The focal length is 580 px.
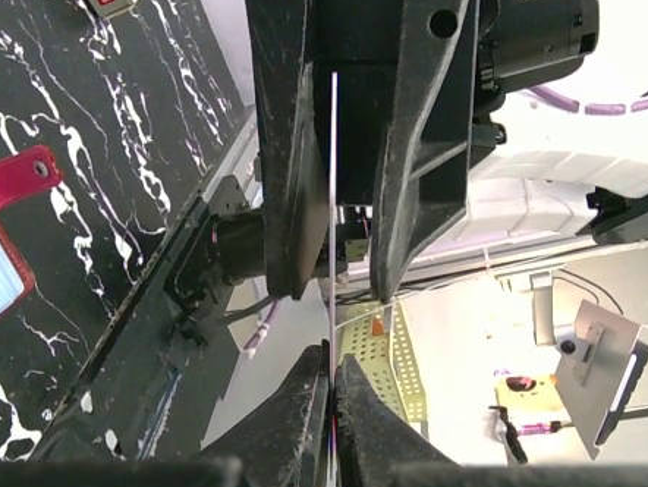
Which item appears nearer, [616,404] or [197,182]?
[197,182]

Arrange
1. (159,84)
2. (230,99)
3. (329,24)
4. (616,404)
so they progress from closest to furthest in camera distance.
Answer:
(329,24) → (159,84) → (230,99) → (616,404)

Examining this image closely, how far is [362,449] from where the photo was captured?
3.16 inches

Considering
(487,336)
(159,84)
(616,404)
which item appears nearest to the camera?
(159,84)

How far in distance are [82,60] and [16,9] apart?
0.188 feet

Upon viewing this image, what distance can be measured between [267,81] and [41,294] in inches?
8.86

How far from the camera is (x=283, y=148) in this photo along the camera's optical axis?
6.05 inches

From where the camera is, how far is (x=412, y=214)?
18.0 centimetres

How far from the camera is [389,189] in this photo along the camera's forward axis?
5.75 inches

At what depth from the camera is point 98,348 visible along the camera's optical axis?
1.166 ft

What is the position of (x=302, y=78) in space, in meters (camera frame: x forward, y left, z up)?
(0.163, 0.006, 0.045)

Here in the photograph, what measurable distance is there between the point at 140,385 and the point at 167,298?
8.0cm

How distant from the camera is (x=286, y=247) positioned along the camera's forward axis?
0.480ft

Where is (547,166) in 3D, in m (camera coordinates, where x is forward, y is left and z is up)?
(0.382, -0.148, 0.051)

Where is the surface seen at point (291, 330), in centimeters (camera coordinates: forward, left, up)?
(68.7, 3.9, -10.5)

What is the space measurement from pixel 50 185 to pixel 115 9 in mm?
204

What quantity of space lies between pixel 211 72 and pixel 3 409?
0.445 metres

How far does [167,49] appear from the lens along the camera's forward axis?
0.546 metres

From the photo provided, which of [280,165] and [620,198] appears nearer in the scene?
[280,165]

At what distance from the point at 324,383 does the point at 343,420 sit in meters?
0.021

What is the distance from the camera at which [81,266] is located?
0.358 m

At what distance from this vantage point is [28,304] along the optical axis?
0.310 meters
